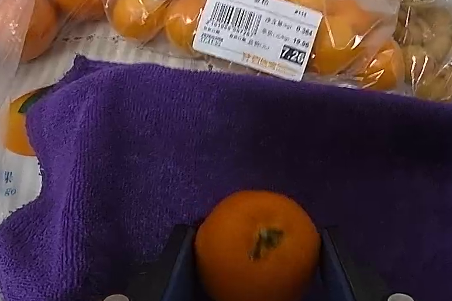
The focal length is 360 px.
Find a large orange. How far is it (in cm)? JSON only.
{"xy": [258, 242], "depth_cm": 9.9}
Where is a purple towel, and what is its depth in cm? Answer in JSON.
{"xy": [437, 195], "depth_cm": 16.4}
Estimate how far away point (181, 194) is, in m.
0.13
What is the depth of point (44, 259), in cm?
8.9
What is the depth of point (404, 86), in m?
0.20
